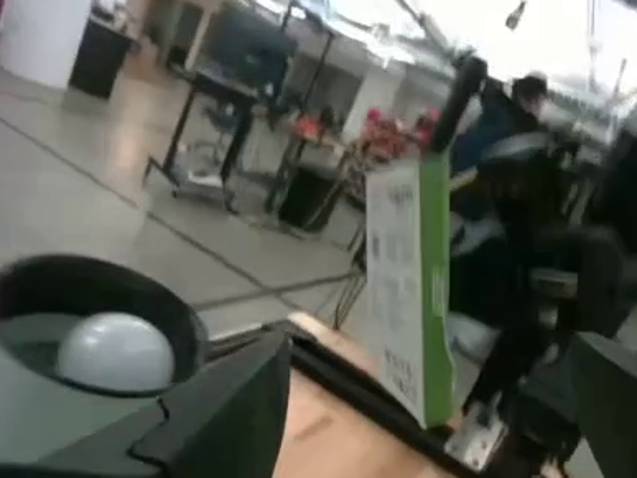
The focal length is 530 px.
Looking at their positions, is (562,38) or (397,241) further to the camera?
(562,38)

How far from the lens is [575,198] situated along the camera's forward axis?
313 mm

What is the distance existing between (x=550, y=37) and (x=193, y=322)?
3890 mm

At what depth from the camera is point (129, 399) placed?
0.249 metres

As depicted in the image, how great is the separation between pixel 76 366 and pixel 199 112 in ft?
14.127

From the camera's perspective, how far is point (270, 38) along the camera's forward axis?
411.7 cm

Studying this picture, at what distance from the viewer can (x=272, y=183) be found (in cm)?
446.8

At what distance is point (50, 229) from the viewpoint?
282.1cm

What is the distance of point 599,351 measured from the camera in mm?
88

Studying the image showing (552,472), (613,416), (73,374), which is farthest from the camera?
(552,472)

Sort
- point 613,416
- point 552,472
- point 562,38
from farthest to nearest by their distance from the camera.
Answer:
point 562,38 → point 552,472 → point 613,416

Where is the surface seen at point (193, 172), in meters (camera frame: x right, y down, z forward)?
(-0.934, -0.502, 4.226)

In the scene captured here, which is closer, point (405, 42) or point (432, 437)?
point (432, 437)

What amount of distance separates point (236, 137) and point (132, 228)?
134.8 cm

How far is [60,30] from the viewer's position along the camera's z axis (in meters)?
4.968

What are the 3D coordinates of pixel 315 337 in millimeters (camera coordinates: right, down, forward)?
(-3, 144, 782)

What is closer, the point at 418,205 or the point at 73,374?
the point at 418,205

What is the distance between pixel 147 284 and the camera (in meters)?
0.332

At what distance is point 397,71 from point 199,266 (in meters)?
2.244

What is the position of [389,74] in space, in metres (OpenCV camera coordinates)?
(0.569, -1.294, 4.239)

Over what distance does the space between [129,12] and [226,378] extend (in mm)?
5764

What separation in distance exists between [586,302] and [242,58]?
4.192 meters

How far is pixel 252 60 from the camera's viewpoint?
164.31 inches
